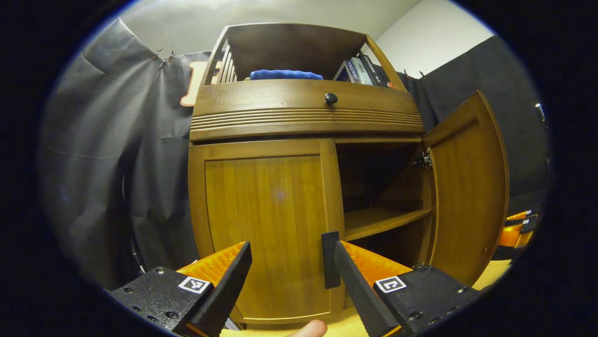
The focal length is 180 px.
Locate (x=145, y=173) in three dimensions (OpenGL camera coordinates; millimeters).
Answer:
(-576, -25, -458)

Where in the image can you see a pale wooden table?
(350,331)

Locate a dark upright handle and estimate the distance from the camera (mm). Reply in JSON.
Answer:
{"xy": [329, 259], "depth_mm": 243}

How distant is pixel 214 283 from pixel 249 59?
32.42 inches

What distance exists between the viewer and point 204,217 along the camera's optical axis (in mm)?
253

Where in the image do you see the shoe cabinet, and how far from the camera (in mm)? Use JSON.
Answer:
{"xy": [305, 129], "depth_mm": 306}

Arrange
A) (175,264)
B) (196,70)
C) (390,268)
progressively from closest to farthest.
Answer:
(390,268)
(175,264)
(196,70)

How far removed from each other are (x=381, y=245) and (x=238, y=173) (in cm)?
61.4

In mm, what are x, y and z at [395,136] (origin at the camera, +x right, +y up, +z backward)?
(224, 82, -349)

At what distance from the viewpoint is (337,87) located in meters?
0.34

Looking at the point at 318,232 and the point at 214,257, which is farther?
the point at 318,232

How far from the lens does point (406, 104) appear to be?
364 millimetres

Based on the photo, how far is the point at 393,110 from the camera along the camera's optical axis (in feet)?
1.15

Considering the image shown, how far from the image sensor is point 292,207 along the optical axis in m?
0.29

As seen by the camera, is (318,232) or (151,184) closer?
(318,232)

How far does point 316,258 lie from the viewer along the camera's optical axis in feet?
0.92

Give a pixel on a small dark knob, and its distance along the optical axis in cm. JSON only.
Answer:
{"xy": [331, 98], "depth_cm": 30.9}

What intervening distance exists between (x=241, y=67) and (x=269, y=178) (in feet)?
2.22

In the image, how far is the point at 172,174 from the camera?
55.0 cm

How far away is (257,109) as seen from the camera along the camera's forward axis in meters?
0.30

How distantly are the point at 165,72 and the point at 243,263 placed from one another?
1026 mm

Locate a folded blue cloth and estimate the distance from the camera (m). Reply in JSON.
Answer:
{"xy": [286, 75], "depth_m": 0.350}
